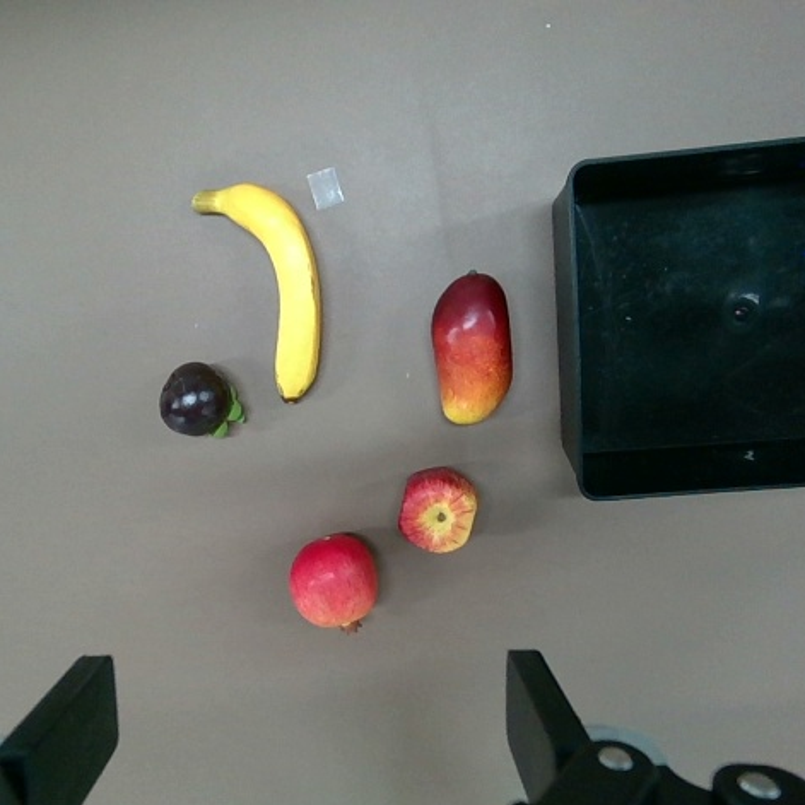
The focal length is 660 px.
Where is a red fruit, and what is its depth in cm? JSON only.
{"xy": [335, 580], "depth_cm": 55.4}
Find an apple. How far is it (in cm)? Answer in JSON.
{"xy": [438, 513], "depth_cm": 53.7}
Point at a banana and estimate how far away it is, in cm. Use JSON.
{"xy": [252, 205], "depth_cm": 53.4}
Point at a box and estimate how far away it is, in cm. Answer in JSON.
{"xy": [730, 274], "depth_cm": 53.8}
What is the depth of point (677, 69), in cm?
51.3
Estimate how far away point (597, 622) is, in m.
0.605
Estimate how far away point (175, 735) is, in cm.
66.4
